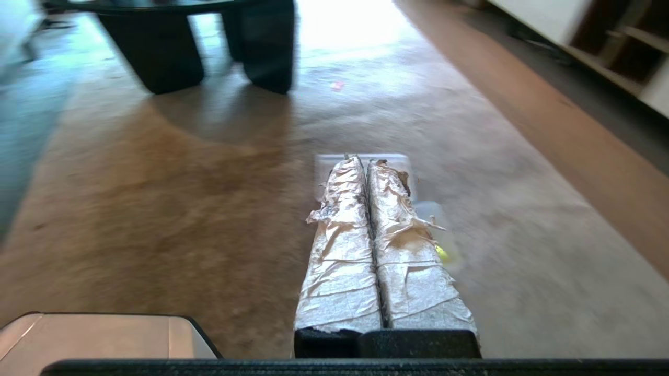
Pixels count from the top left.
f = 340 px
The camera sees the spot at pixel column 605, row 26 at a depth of 120.0 cm.
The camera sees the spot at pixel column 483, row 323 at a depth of 71.6 cm.
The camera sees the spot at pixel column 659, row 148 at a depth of 110.4 cm.
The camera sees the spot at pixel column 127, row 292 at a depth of 76.5 cm.
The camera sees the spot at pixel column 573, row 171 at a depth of 102.5 cm.
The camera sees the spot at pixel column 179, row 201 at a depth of 93.9 cm.
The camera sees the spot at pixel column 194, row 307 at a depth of 74.3 cm.
